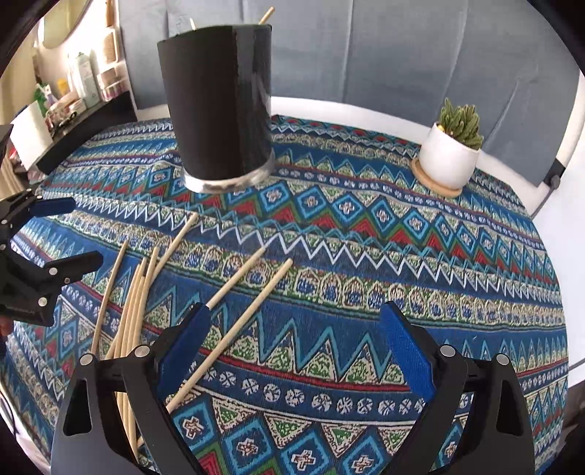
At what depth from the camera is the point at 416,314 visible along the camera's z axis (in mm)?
148

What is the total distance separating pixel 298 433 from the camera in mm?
99

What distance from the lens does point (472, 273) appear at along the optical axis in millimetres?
169

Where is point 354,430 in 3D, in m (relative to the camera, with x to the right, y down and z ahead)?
(0.039, 0.116, 0.099)

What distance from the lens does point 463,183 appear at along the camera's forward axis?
219mm

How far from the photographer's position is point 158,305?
0.145m

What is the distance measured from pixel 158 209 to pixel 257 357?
17.3cm

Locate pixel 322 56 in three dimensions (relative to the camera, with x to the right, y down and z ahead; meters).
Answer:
(0.056, -0.346, 0.308)

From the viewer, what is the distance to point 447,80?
26.3 centimetres

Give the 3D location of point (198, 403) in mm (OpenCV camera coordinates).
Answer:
(-59, 101, 107)

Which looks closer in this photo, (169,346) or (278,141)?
(169,346)

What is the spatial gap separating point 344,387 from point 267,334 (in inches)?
2.42

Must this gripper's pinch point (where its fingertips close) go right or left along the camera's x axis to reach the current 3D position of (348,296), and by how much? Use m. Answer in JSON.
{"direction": "right", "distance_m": 0.040}

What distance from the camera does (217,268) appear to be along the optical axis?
0.167m

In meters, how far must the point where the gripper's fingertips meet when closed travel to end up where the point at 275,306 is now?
0.026

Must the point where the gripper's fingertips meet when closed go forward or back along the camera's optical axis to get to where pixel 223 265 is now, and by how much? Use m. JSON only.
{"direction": "forward", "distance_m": 0.039}

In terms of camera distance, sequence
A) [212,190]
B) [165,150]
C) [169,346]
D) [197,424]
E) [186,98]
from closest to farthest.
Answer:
[169,346] < [197,424] < [186,98] < [212,190] < [165,150]

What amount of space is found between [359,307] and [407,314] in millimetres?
39

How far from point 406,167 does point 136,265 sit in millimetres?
335

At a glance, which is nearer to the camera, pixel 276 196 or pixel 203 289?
pixel 203 289

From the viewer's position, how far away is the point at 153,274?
0.507 ft

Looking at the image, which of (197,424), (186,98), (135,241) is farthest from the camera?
(135,241)

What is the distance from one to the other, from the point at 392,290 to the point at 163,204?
0.756 ft

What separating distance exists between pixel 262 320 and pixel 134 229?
0.157 meters

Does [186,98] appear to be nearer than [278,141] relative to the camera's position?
Yes

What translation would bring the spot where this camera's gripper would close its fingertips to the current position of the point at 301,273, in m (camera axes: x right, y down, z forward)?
(0.006, -0.014, 0.038)

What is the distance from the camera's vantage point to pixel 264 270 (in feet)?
0.549
